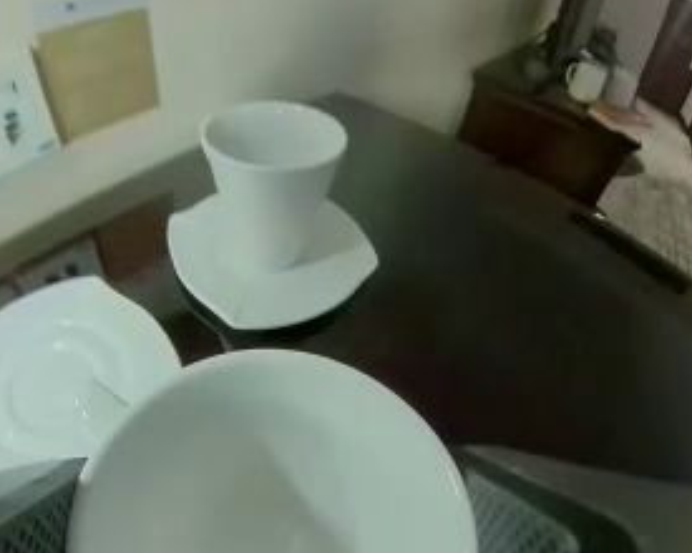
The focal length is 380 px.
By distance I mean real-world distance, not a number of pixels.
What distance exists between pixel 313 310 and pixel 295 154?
0.106m

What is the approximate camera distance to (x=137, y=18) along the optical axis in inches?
9.81

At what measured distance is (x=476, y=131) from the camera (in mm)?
1148

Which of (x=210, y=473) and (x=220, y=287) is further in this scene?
(x=220, y=287)

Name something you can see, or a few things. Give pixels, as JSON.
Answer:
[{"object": "cup", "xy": [273, 551]}]

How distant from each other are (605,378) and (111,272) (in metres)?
0.373

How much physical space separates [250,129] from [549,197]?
1.133 feet

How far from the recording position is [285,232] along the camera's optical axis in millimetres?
233

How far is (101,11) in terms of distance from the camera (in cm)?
22.1

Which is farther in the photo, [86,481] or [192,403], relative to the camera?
[192,403]

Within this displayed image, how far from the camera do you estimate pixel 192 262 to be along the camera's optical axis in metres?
0.248

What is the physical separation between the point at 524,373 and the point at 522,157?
101.4 centimetres

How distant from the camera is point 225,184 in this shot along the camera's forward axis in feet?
0.653

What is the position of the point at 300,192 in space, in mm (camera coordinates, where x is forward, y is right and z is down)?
(205, -24, -46)

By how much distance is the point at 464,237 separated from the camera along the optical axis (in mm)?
340

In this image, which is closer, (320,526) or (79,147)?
(320,526)

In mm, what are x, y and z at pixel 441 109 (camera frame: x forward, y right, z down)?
(968, 263, -437)

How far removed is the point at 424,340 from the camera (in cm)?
25.8
